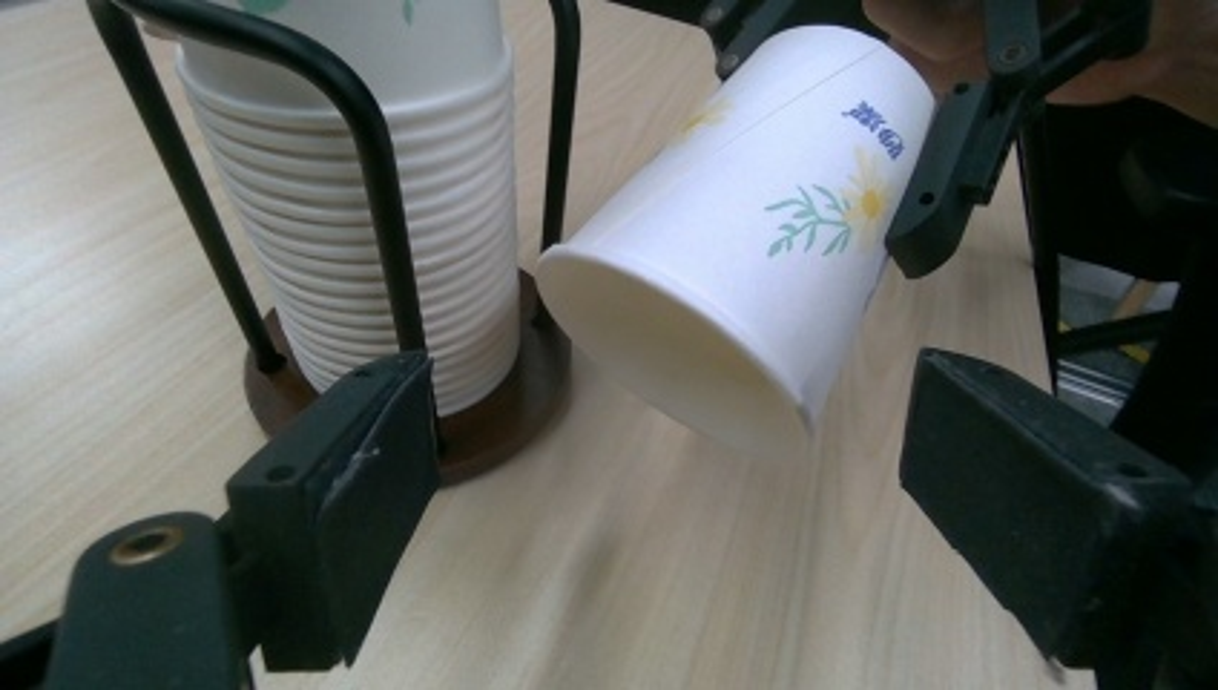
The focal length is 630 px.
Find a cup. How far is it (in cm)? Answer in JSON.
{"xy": [708, 286], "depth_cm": 10.6}
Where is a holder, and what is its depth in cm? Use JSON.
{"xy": [484, 432], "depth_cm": 19.4}
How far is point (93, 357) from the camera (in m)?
0.207
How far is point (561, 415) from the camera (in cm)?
21.8
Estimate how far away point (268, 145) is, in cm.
12.5
